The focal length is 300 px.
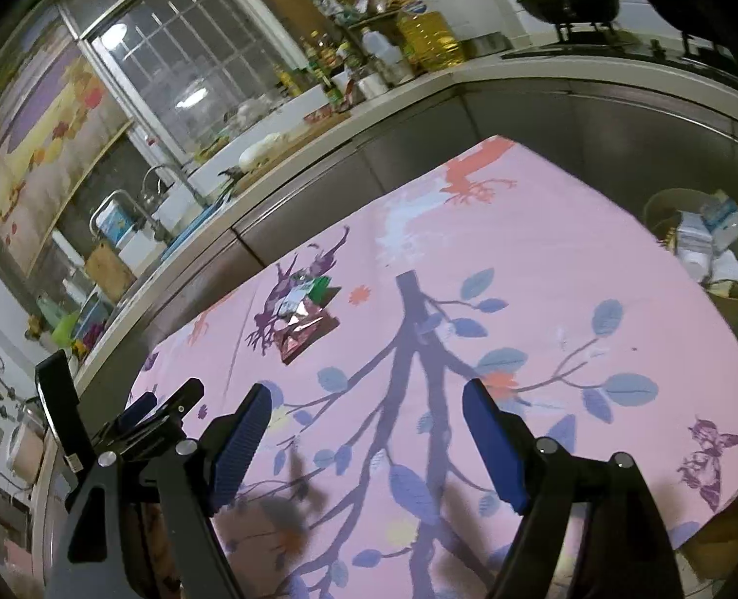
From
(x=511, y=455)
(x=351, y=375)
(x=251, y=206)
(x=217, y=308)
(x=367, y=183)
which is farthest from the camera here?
(x=367, y=183)

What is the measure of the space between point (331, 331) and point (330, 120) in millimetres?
692

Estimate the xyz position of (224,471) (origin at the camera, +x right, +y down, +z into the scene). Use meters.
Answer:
(-0.043, 0.051, 0.071)

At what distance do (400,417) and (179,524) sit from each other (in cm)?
21.9

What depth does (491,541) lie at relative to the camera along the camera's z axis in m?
0.14

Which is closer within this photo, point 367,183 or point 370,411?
point 370,411

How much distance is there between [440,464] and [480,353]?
3.92 inches

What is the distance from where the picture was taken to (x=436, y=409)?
23.3 centimetres

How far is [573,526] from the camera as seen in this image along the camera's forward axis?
12.0 cm

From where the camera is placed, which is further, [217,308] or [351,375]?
[217,308]

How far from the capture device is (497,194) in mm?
363

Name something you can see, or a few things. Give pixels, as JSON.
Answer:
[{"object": "full waste bin", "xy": [703, 241]}]

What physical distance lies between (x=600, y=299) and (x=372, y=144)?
67.7cm

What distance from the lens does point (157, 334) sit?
71.9cm

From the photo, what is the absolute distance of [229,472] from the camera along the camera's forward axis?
0.07 metres

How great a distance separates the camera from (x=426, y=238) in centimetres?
38.1

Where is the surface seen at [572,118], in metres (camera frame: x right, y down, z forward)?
(0.434, -0.393, 0.442)

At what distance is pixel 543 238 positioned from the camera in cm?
28.0
